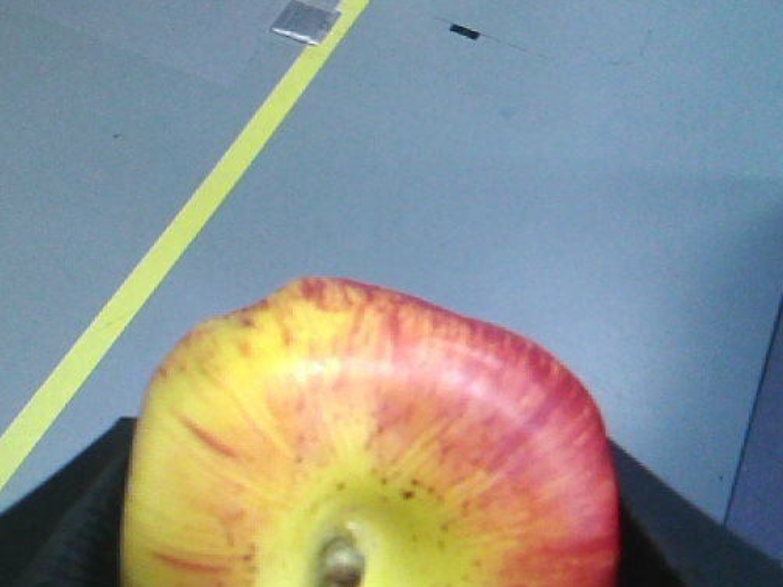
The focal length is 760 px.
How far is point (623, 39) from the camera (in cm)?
163.1
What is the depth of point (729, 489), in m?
1.126
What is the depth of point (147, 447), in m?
0.092
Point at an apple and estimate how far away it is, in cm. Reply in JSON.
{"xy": [372, 486], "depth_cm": 9.3}
